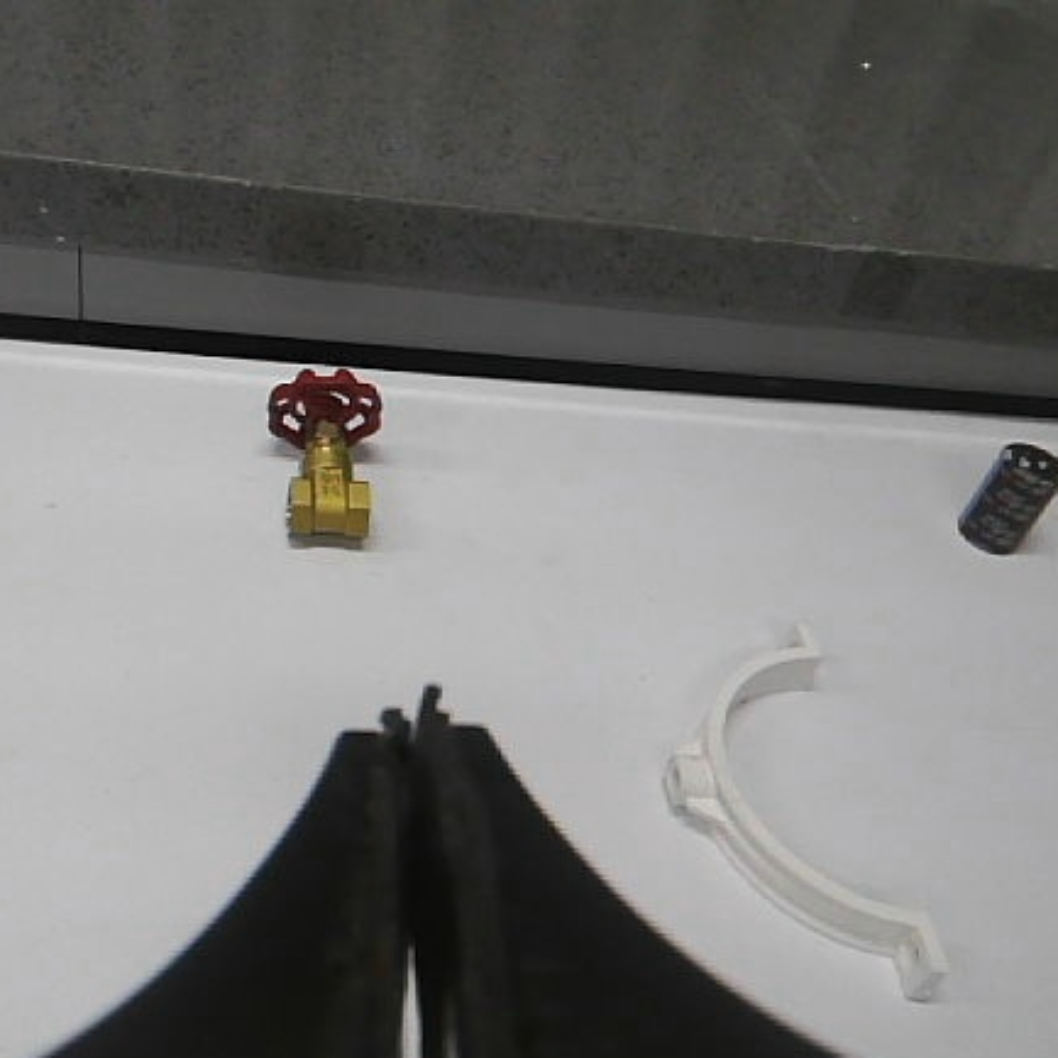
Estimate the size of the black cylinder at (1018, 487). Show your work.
Real size ≈ 5.4 cm
Endpoints: (980, 548), (1043, 449)
Size in the image = √((1043 - 980)² + (548 - 449)²) = 117 px
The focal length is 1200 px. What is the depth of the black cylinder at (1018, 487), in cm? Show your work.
Distance from the camera = focal length · real size / size in the image = 1200 · 5.4 / 117 = 55.4 cm
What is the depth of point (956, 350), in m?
0.647
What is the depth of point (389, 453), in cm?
56.7
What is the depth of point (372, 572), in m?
0.506
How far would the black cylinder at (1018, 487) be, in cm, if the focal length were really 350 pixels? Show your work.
Distance from the camera = focal length · real size / size in the image = 350 · 5.4 / 117 = 16.2 cm
